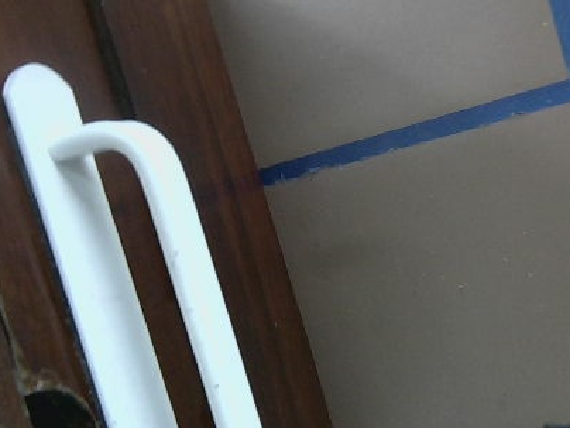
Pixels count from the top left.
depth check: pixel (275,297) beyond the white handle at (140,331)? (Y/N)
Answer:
Y
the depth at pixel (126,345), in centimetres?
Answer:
18.4
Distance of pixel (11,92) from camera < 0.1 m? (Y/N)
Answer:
N
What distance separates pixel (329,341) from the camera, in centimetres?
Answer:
33.8
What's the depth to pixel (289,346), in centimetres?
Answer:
31.4
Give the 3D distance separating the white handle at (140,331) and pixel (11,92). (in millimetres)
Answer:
75
